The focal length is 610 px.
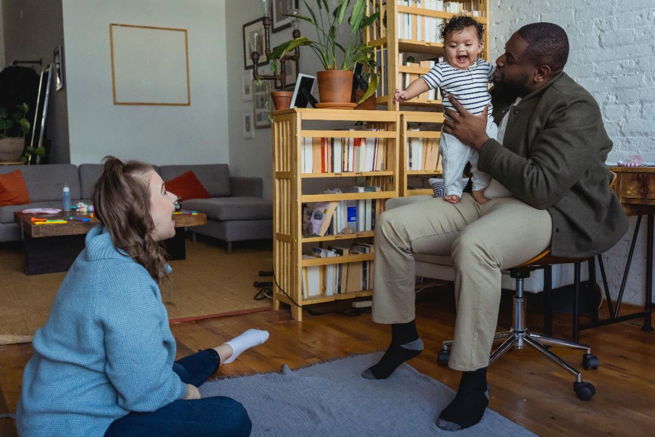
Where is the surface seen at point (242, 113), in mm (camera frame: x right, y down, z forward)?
(-944, -1168, 6789)

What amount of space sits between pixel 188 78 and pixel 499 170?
5669mm

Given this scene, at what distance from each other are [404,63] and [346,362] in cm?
201

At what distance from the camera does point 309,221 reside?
3.29m

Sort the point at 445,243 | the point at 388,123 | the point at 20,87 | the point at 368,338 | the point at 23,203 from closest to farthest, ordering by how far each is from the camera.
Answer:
the point at 445,243, the point at 368,338, the point at 388,123, the point at 23,203, the point at 20,87

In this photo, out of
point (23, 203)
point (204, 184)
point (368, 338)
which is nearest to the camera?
point (368, 338)

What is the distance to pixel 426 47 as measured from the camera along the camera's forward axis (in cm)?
365

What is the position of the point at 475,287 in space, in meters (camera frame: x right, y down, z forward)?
(0.45, 0.21, 1.87)

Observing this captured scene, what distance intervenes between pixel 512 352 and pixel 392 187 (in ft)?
3.85

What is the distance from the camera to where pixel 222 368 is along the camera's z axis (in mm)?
2398

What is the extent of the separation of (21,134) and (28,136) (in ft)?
0.35

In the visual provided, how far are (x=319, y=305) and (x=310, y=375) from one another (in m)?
1.14

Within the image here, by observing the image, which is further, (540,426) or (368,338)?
(368,338)

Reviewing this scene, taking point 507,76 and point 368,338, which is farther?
point 368,338

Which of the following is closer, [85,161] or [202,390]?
[202,390]

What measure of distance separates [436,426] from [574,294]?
1095 mm

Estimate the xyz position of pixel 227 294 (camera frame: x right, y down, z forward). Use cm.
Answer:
(-61, 46, 372)

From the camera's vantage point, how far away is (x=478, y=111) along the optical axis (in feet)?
7.98

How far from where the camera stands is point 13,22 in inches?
364

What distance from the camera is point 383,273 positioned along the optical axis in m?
2.19

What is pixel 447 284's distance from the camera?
146 inches

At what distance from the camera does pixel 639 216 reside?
294cm

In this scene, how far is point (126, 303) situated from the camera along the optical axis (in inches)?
50.9
